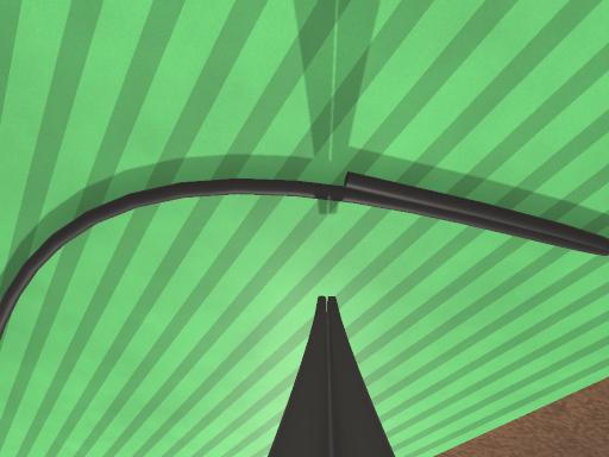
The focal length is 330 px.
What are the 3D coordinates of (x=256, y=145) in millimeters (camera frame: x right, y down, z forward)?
(-18, -30, 119)

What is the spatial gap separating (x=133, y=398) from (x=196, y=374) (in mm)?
56

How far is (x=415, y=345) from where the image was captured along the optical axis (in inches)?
7.20

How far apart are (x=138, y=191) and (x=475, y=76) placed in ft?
0.422

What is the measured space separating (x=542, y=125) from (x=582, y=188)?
35 millimetres

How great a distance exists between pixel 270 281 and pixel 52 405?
19.6 centimetres

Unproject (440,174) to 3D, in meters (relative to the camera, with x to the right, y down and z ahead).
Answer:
(0.052, -0.021, 0.124)

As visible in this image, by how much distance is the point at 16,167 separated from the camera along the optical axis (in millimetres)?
125

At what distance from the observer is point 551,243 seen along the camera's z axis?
135mm

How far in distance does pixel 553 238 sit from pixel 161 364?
0.213 meters

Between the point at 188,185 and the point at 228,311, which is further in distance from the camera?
the point at 228,311

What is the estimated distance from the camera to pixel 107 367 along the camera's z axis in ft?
0.651

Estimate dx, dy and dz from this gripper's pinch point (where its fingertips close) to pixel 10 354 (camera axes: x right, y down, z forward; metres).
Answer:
(-0.183, 0.041, 0.058)

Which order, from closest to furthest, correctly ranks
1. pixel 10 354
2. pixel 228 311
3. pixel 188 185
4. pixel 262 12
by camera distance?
pixel 262 12
pixel 188 185
pixel 228 311
pixel 10 354

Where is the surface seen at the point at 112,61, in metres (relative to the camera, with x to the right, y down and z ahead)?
(-0.061, -0.053, 0.104)

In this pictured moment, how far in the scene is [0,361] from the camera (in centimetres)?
19.7

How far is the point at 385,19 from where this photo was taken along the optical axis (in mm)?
97

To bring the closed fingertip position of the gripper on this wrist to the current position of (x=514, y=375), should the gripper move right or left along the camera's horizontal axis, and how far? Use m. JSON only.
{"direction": "right", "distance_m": 0.118}

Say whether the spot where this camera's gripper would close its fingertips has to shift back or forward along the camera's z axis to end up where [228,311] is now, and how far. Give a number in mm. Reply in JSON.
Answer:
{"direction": "forward", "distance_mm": 35}

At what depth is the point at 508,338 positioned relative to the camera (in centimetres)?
17.8

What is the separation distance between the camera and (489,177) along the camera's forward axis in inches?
4.92

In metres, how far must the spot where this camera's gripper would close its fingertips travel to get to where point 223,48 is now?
0.101

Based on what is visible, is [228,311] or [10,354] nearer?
[228,311]

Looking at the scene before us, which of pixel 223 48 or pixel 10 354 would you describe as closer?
pixel 223 48

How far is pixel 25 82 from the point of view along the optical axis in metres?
0.108

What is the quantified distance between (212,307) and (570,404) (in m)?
1.934

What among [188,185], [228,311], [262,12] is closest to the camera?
[262,12]
